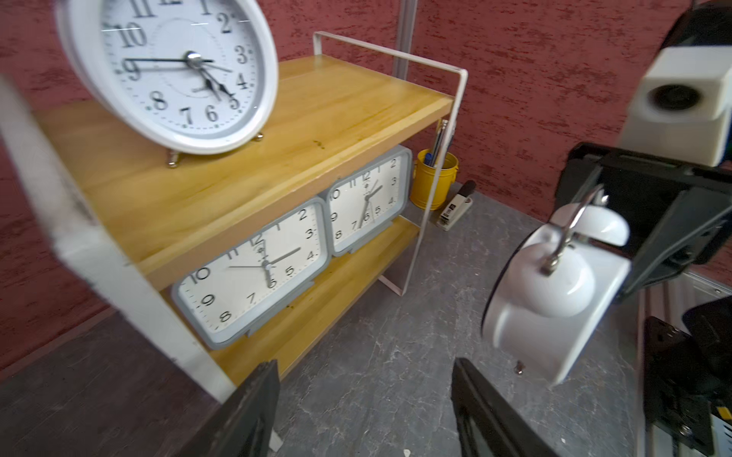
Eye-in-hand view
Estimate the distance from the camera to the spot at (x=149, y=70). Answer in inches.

4.6

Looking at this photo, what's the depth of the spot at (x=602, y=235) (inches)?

5.5

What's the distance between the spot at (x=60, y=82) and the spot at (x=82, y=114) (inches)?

8.3

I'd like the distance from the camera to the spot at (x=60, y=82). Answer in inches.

11.9

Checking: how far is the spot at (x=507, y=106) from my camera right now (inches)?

25.9

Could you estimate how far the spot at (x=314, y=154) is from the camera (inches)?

6.6

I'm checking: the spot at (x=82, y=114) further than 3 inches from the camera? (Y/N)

Y

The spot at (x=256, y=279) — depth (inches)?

9.7

